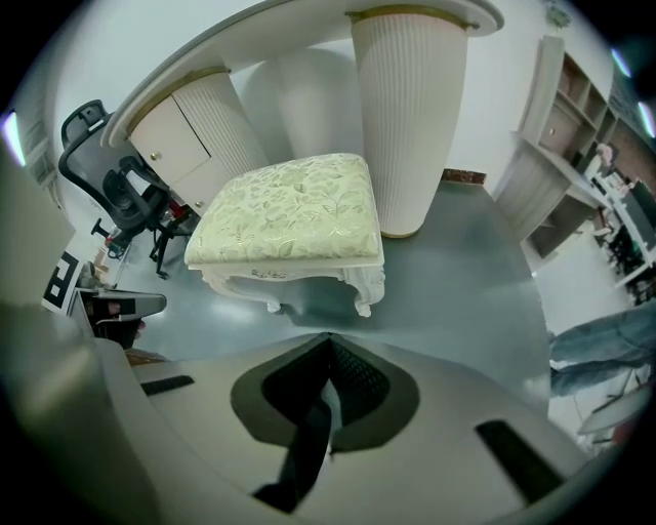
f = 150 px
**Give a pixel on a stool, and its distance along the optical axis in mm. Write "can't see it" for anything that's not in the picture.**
column 287, row 210, 199mm

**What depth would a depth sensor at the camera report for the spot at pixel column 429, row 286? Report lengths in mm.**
499mm.

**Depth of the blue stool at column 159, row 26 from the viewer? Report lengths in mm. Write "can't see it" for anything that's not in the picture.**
can't see it

